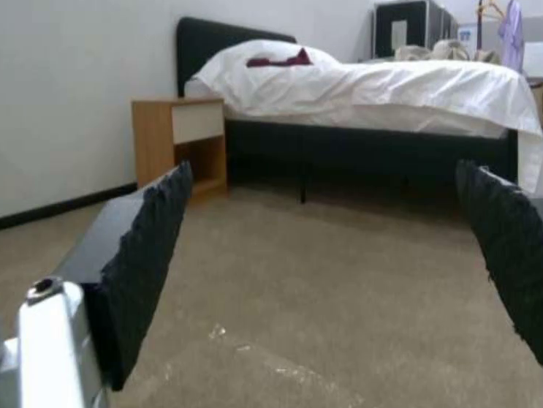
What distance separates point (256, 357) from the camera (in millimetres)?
899

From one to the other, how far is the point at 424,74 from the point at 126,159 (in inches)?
67.73

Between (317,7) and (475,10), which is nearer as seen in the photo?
(317,7)

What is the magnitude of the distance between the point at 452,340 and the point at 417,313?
122 millimetres

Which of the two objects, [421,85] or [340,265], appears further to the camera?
[421,85]

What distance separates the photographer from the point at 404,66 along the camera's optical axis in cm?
159.0

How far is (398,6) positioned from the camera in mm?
4681

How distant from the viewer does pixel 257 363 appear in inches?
34.77

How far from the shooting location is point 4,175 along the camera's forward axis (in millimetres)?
1739

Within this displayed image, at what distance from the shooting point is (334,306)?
108.3cm

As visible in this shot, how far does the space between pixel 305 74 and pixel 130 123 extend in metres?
1.100

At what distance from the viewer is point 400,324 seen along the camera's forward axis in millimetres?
985

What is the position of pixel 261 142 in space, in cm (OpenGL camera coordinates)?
(-5.6, 27.0, -208.9)

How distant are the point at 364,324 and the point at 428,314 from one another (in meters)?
0.195

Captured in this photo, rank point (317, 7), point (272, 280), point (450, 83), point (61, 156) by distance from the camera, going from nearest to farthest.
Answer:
point (272, 280)
point (450, 83)
point (61, 156)
point (317, 7)

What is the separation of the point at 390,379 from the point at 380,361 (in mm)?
51

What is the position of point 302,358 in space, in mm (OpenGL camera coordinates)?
(78, -286, -888)

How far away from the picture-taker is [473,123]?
4.574 feet

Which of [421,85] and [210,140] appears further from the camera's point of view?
[210,140]

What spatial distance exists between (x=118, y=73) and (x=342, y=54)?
9.506ft

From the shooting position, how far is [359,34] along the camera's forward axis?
15.262 feet

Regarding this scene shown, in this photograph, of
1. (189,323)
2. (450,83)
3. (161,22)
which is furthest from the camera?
(161,22)

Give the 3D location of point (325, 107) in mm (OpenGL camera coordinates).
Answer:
(279, 369, -1793)
